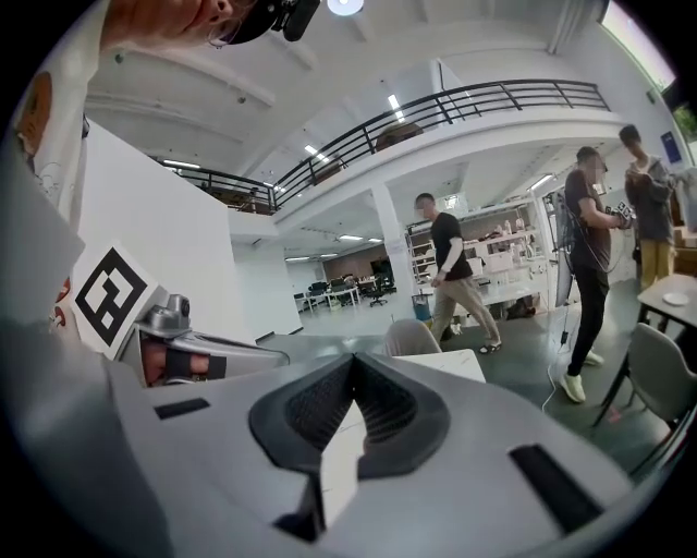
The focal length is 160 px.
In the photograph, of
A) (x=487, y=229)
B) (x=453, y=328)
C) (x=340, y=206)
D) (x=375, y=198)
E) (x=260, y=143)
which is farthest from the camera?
(x=487, y=229)

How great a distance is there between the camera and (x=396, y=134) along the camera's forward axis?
224.4cm

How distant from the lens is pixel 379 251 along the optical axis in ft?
18.836

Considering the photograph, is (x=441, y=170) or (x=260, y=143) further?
(x=260, y=143)

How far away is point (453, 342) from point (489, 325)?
1.737 feet

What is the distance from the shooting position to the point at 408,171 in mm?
1993

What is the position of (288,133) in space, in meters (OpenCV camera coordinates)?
(-1.618, -3.447, 3.128)

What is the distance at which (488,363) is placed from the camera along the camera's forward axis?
1218 millimetres

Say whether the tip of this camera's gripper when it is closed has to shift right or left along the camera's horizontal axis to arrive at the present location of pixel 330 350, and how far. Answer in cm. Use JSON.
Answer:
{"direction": "left", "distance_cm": 40.1}

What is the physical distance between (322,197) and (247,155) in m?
3.500

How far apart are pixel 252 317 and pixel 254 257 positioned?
1573 millimetres

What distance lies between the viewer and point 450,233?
1.389 m

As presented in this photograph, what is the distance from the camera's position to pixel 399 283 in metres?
2.292

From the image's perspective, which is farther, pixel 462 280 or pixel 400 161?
pixel 400 161

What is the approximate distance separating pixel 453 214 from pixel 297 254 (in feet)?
15.639

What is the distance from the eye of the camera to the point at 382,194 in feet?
7.478

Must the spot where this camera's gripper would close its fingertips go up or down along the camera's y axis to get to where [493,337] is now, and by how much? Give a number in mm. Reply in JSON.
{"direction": "down", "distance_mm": 635}

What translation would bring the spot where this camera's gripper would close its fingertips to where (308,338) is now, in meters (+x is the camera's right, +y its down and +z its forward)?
(-0.995, 1.359, 3.311)

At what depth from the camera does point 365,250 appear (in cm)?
592.7

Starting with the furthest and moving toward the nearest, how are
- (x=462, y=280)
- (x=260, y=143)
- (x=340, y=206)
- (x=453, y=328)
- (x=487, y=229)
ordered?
(x=487, y=229) > (x=260, y=143) > (x=340, y=206) > (x=453, y=328) > (x=462, y=280)

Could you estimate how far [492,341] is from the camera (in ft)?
4.698

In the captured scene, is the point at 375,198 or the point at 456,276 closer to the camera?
the point at 456,276

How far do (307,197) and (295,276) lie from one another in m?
3.309

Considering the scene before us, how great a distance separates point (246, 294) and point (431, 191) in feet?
16.606

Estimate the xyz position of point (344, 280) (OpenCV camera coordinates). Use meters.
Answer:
(-0.340, 0.223, 5.851)

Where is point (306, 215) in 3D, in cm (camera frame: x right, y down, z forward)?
(-88.2, -109.6, 288.2)

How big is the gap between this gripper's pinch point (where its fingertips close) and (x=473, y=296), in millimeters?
1727
